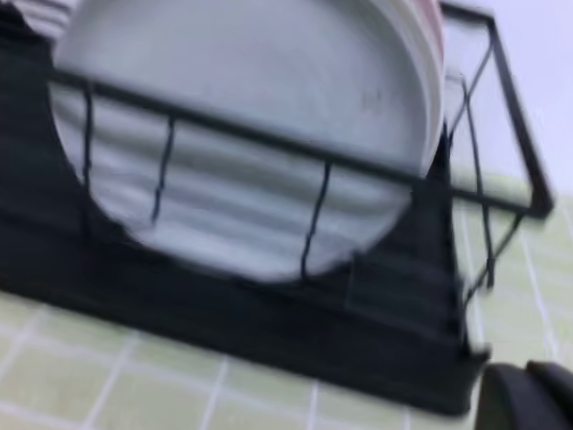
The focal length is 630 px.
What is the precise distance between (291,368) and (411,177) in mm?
115

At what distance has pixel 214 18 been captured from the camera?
33.4 cm

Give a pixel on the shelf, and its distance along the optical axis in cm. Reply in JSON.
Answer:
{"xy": [256, 309], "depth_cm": 33.8}

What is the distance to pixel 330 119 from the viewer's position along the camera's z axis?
346 millimetres

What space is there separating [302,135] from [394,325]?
0.116 m

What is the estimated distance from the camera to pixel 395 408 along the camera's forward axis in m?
0.319

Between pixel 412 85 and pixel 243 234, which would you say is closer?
pixel 412 85

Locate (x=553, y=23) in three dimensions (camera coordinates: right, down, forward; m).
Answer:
(0.207, -0.148, 0.512)

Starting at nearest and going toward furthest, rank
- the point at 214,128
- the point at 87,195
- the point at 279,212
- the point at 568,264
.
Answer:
the point at 214,128, the point at 87,195, the point at 279,212, the point at 568,264

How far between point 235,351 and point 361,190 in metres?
0.107

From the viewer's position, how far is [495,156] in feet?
1.908

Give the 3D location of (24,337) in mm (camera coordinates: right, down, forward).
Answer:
(-125, 59, 299)

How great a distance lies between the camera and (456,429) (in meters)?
0.318

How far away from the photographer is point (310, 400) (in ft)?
1.015

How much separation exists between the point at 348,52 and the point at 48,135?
208 mm

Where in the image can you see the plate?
(245, 112)

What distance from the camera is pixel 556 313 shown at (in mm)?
428

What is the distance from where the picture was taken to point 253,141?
0.280 meters

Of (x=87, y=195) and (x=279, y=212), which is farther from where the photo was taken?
(x=279, y=212)
